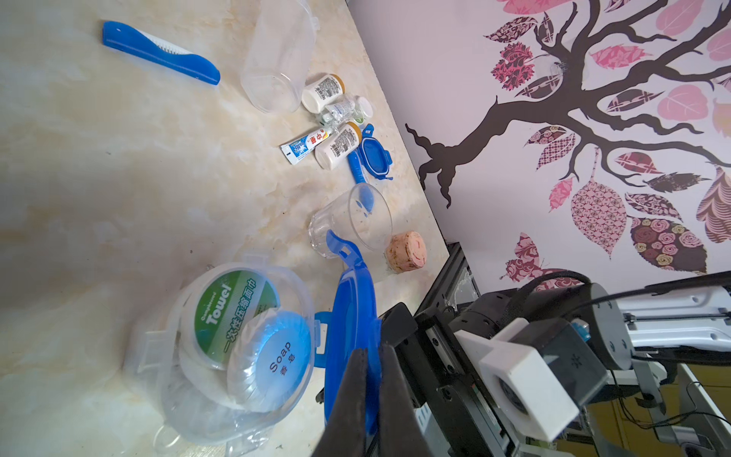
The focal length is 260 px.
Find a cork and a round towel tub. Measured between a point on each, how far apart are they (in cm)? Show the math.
Cork: at (407, 251), depth ~ 32.3 cm
Round towel tub: at (227, 309), depth ~ 12.3 cm
Offset across the image ~ 11.7 cm
Depth offset = 32.3 - 12.3 = 20.0 cm
Straight-line distance = sqrt(offset across the image**2 + depth offset**2) = sqrt(11.7**2 + 20.0**2) = 23.2 cm
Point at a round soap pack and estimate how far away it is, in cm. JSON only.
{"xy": [277, 356], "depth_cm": 12.7}
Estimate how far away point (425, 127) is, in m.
0.715
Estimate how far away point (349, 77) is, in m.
0.556
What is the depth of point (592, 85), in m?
0.517
